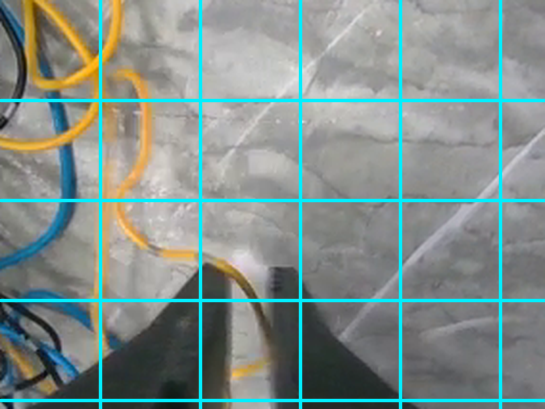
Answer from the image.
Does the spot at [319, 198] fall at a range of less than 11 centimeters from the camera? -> No
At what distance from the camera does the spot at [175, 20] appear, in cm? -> 16 centimeters.
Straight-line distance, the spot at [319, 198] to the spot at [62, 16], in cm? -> Estimated: 6 centimeters.
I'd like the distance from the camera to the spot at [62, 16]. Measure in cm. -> Around 16 centimeters.
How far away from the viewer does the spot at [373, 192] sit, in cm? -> About 16 centimeters.
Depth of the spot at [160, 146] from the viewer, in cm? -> 17 centimeters or so.
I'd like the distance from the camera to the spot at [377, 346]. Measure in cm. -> It's roughly 17 centimeters from the lens.
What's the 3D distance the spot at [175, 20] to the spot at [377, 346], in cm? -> The distance is about 8 centimeters.
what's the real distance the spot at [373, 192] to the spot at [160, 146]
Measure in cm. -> Looks like 4 centimeters.
